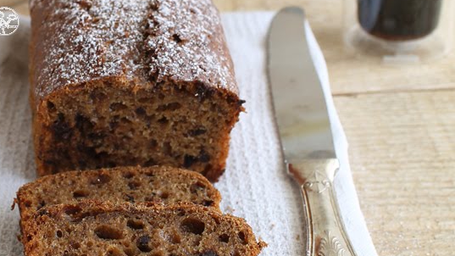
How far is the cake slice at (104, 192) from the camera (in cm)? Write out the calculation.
Edge pixels: (15, 204), (209, 182)
Actual size ≈ 7.7 cm
Apparent size = √((209 − 15)² + (204 − 182)²) = 195 px
Focal length ≈ 1470 px
Depth = focal length × actual size ÷ apparent size = 1470 × 7.7 ÷ 195 = 58.0 cm
